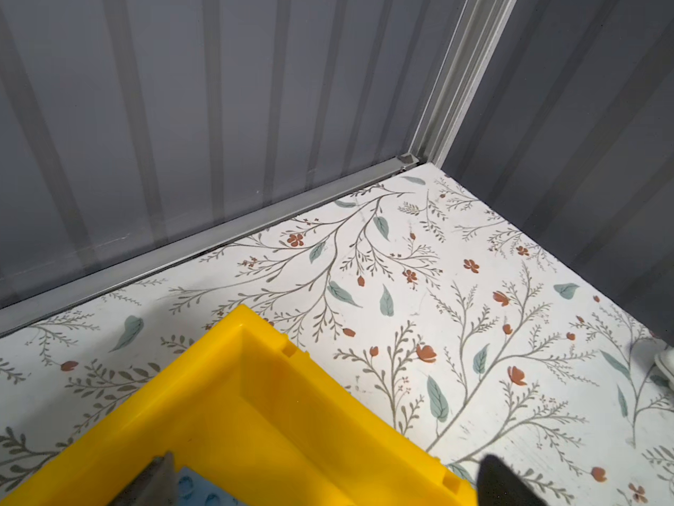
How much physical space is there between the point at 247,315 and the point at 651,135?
39.9 cm

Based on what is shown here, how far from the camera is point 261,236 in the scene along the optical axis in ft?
1.060

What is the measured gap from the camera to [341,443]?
17.3cm

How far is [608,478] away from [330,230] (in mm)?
273

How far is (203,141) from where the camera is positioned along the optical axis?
0.284m

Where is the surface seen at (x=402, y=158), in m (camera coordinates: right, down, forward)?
(0.086, -0.117, 0.489)

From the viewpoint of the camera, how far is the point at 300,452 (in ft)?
0.690

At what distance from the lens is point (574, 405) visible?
278 millimetres

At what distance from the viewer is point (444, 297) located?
0.323m

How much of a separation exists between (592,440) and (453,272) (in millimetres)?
158

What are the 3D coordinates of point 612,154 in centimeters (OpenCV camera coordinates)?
(27.6, -9.2, 37.5)

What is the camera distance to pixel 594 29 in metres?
0.355

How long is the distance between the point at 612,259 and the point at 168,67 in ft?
1.516

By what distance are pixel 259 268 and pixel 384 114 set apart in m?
0.239

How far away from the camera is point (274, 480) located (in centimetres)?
19.9

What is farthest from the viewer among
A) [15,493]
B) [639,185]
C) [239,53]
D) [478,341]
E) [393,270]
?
[639,185]

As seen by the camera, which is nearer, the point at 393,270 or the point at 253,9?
the point at 253,9

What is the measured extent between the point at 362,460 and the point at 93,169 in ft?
0.792

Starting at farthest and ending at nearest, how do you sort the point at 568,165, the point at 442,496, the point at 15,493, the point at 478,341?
1. the point at 568,165
2. the point at 478,341
3. the point at 442,496
4. the point at 15,493

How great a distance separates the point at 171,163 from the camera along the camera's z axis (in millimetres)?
276

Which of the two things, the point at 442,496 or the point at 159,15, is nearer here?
the point at 442,496

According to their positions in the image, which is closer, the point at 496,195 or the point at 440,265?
the point at 440,265

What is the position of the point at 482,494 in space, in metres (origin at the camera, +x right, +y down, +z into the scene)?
(0.037, 0.057, 0.089)
